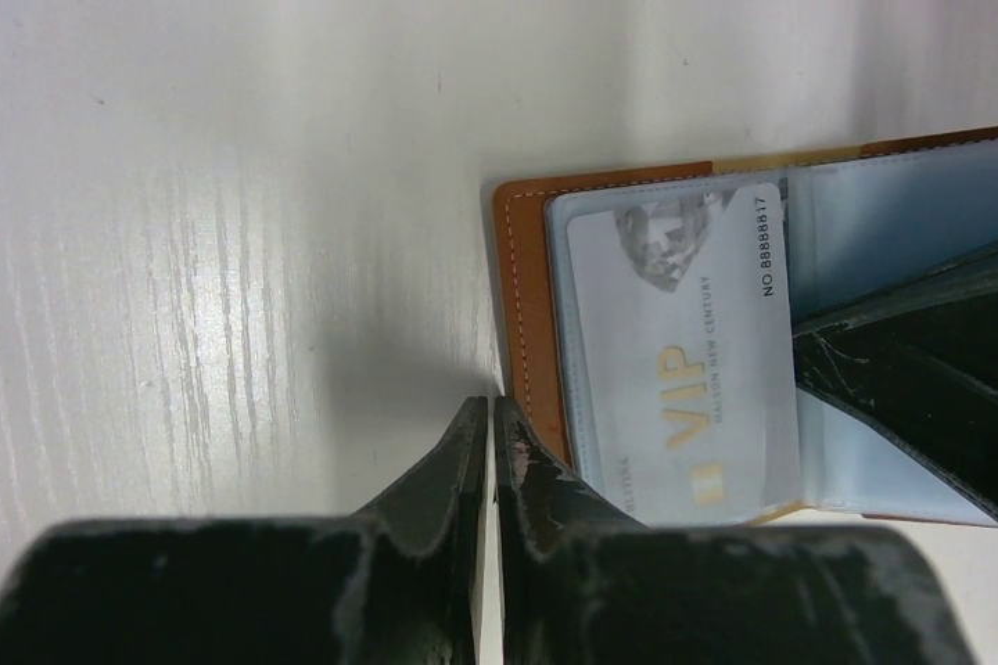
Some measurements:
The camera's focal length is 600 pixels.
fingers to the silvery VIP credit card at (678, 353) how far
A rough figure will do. approximately 5 cm
